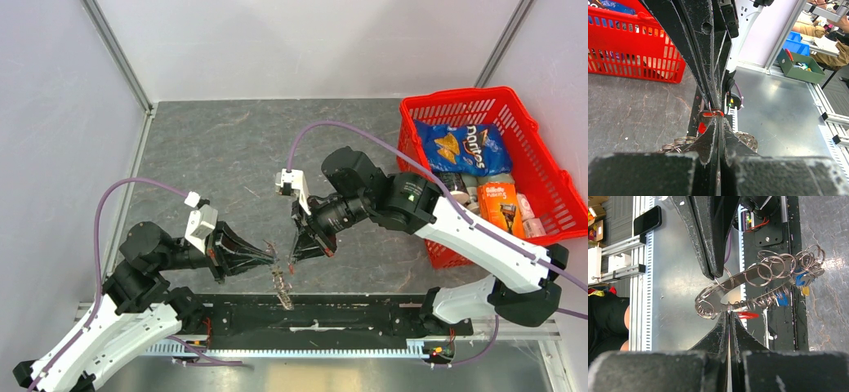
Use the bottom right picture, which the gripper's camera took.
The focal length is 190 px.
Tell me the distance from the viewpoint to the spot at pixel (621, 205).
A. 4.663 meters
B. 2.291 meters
B.
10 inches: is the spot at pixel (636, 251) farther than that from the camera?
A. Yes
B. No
A.
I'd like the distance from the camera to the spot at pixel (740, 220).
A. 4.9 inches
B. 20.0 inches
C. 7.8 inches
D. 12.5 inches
B.
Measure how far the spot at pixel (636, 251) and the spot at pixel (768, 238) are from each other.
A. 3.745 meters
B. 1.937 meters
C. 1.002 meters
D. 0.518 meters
D.
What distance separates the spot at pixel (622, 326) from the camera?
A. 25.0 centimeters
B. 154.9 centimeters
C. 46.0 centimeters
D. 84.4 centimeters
D.
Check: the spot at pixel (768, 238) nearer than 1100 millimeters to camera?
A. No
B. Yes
B.
